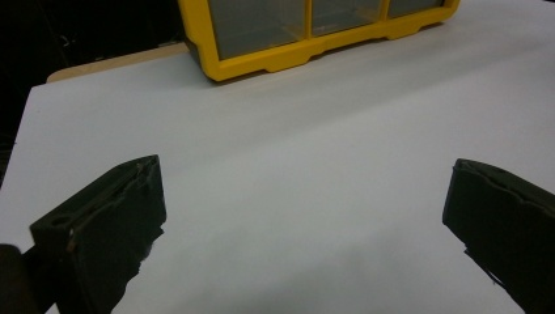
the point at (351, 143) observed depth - 254 mm.
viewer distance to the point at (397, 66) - 354 mm.
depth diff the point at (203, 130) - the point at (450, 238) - 95 mm.
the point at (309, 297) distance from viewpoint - 162 mm.
